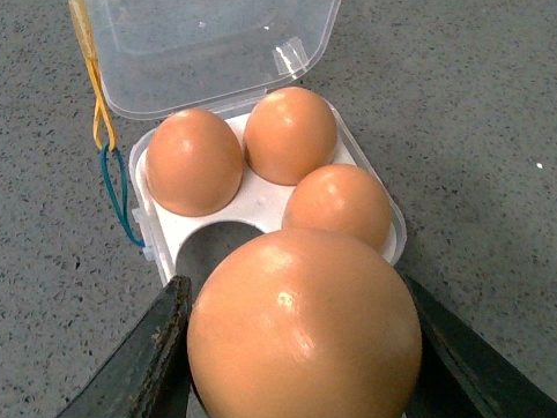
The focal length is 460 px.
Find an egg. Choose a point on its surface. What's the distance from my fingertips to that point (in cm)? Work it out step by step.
Where the fingertips would meet: pixel (278, 290), depth ≈ 10.0 cm
Egg: pixel (304, 334), depth ≈ 7.2 cm
Forward = object depth − fingertip depth = 7.2 − 10.0 = -2.8 cm
Right of the fingertips ≈ 0.2 cm
Down from the fingertips ≈ 0.1 cm
Straight-line distance = √(forward² + right² + down²) = √((-2.8)² + 0.2² + 0.1²) = 2.8 cm
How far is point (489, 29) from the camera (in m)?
0.324
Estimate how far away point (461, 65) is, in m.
0.301
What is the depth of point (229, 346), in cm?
7.6
